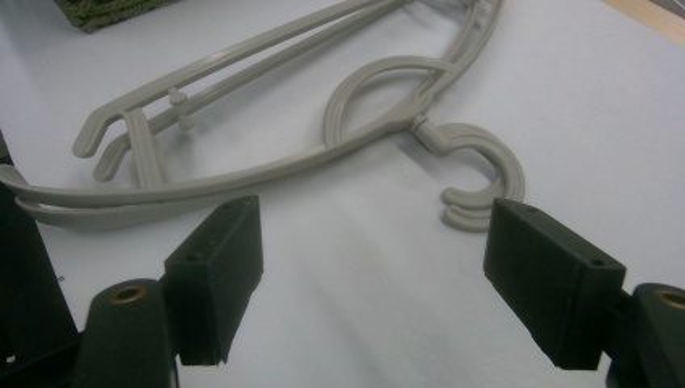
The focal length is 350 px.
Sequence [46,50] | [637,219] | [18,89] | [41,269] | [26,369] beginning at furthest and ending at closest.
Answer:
[46,50] > [18,89] > [637,219] > [41,269] > [26,369]

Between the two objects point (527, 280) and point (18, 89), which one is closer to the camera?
point (527, 280)

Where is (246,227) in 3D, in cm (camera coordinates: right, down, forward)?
(-2.4, 0.8, 8.8)

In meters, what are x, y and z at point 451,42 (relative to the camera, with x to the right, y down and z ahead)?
(0.095, -0.131, 0.302)

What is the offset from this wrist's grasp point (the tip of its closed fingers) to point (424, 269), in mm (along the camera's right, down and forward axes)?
(38, 36, 86)

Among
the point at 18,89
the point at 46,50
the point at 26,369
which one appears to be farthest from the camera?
the point at 46,50

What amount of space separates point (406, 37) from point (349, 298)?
0.228 metres

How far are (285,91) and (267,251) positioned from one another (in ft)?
0.414

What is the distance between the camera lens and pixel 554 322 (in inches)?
2.88

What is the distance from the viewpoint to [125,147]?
0.209m

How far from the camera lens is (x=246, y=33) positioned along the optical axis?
29.4 cm

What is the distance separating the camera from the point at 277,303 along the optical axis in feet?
0.606

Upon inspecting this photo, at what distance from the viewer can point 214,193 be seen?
204mm

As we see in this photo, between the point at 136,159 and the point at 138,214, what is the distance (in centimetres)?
3.0

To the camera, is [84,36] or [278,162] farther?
[84,36]

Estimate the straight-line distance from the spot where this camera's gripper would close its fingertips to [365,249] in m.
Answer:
0.094

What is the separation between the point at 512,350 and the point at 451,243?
2.46 inches

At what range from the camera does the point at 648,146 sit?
9.99 inches

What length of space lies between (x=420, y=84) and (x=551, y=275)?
0.218m

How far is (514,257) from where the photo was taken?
0.087m

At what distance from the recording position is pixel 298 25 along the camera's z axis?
0.255 meters

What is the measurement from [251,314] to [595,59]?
34.3 centimetres

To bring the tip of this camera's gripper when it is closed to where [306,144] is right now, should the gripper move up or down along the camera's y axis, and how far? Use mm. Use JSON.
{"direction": "up", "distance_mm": 40}

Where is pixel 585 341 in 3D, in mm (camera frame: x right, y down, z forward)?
(49, 30, 70)

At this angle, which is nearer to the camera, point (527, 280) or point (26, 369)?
point (527, 280)

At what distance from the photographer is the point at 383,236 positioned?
0.207 metres

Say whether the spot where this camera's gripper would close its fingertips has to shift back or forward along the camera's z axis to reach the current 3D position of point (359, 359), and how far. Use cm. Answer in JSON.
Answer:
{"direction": "forward", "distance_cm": 6.0}
